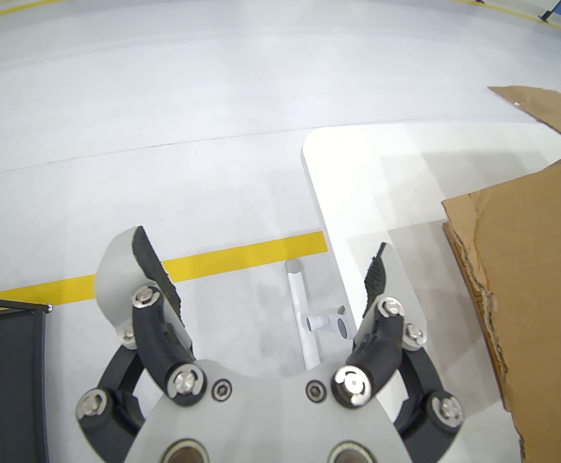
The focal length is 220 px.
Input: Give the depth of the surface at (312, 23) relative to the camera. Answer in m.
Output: ~1.669 meters
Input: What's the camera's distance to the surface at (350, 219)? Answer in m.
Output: ~0.297 meters
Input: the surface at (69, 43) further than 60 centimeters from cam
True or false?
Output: true
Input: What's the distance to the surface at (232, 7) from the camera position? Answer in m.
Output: ~1.621 meters
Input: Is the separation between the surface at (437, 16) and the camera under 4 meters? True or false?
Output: true
